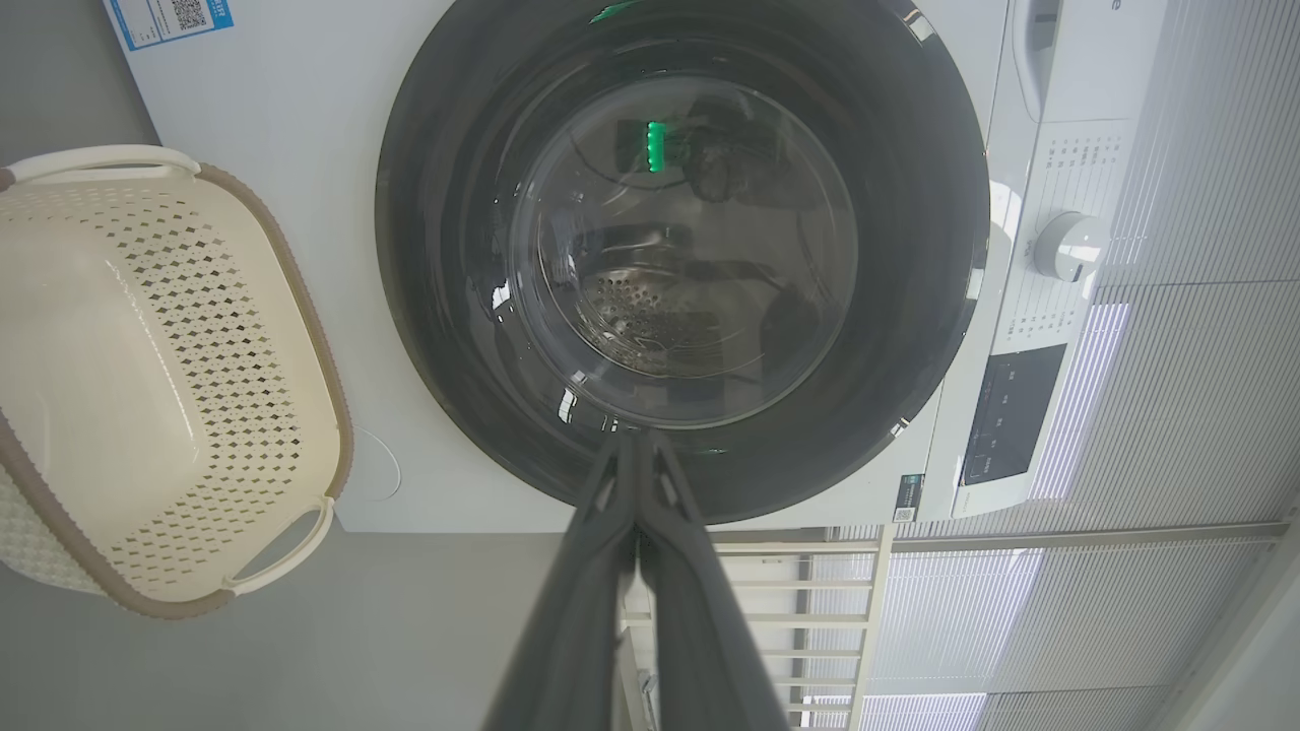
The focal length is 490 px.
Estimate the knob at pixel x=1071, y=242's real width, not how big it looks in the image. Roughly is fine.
5 centimeters
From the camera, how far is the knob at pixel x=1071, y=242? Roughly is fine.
37 centimeters
